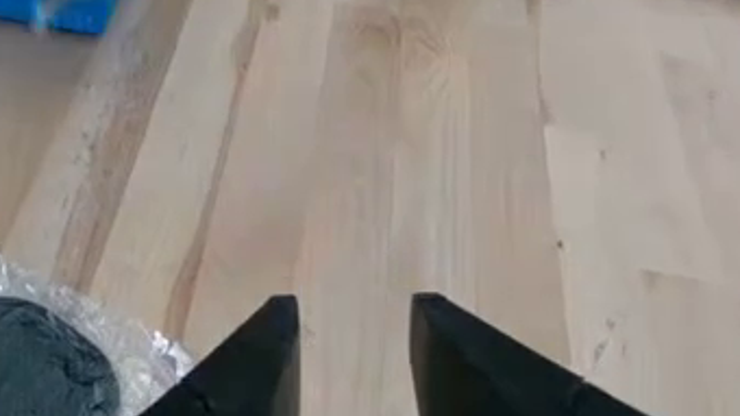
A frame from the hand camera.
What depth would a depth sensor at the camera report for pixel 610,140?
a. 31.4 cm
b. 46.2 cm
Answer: b. 46.2 cm
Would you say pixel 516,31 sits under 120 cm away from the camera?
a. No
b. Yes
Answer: b. Yes
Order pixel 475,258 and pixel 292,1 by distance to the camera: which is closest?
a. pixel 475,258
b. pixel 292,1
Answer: a. pixel 475,258
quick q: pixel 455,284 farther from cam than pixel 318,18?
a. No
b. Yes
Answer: a. No
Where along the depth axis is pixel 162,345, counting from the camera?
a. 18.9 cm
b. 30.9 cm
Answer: b. 30.9 cm
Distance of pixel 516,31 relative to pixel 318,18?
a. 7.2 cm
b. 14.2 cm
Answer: b. 14.2 cm
